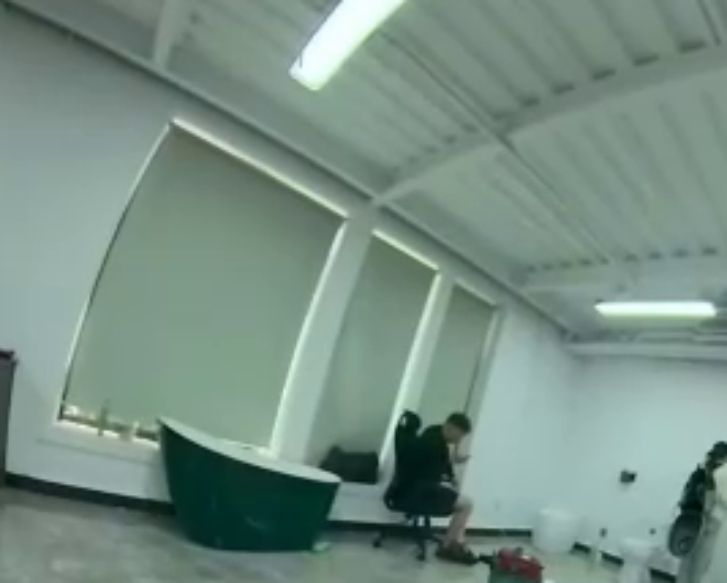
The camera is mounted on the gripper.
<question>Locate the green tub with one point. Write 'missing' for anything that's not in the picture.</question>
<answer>(249, 483)</answer>
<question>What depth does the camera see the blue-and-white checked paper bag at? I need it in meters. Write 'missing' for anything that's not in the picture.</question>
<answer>missing</answer>
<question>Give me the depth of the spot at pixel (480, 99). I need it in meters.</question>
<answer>2.67</answer>
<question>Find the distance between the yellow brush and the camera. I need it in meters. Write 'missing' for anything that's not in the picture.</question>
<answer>missing</answer>
